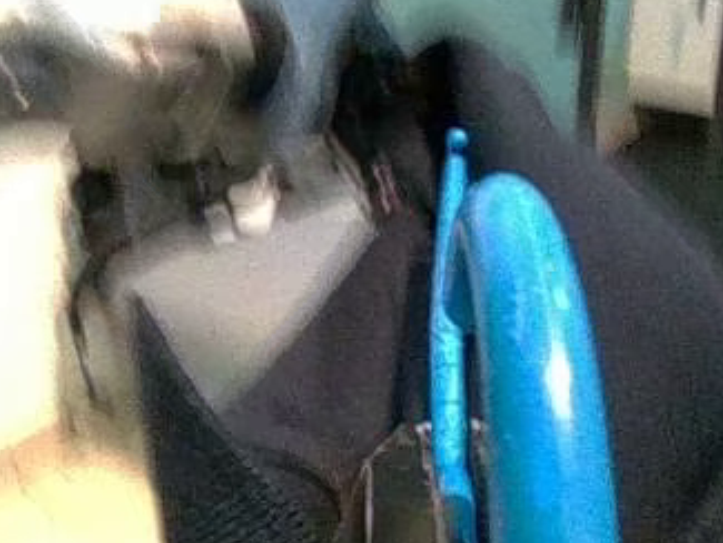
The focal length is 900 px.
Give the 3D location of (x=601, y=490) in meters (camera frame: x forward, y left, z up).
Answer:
(0.060, -0.016, -0.015)

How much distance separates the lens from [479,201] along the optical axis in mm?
75

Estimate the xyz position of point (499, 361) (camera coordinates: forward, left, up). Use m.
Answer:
(0.064, -0.010, -0.007)

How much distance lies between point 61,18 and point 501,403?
22.5 centimetres

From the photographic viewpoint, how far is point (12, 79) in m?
0.251

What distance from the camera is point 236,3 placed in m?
0.273

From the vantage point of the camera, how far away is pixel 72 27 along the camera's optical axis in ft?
0.832

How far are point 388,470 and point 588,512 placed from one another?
0.030 meters

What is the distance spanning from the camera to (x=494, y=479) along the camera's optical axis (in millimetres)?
61

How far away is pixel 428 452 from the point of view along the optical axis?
0.292 ft

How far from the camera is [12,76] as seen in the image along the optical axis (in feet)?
0.823

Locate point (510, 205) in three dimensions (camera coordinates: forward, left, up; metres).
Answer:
(0.073, -0.012, 0.005)

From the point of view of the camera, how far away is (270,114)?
0.284m

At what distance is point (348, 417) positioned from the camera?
0.133 metres
